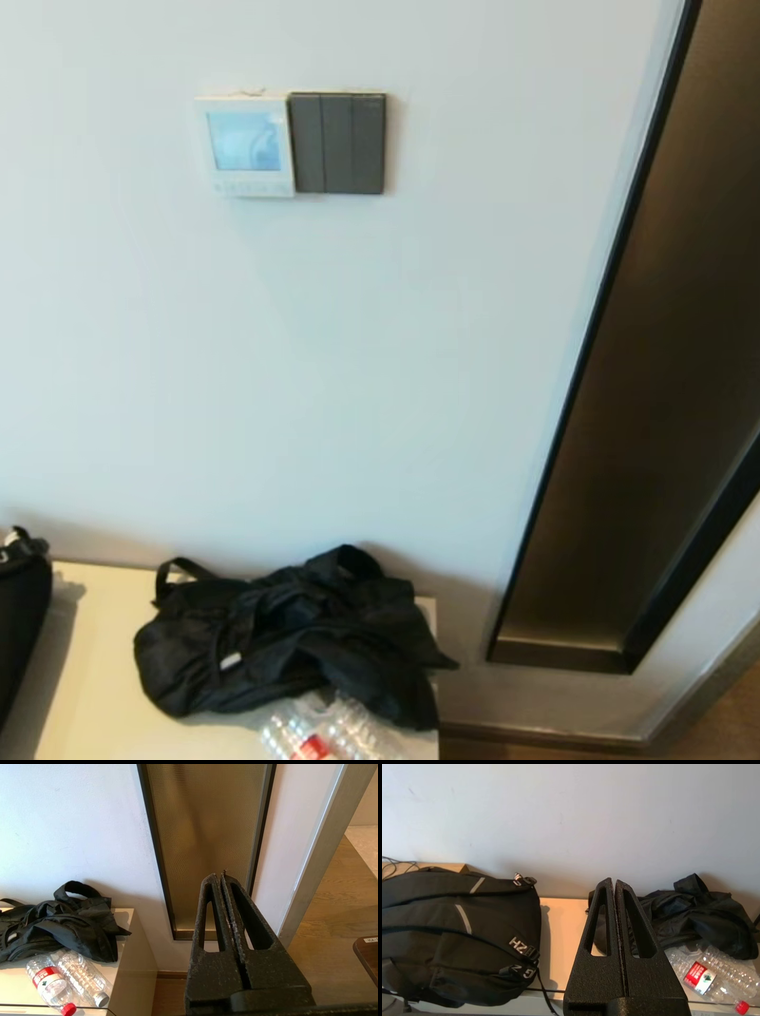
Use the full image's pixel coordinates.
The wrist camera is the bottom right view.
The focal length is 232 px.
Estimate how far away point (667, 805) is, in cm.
55.8
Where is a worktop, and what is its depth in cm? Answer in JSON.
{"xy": [560, 923], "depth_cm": 75.0}
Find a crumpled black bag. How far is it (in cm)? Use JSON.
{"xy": [697, 919], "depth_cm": 58.7}
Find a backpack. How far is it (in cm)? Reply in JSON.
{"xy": [448, 930], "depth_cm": 46.3}
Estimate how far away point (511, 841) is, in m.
0.675
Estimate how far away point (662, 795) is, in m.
0.544
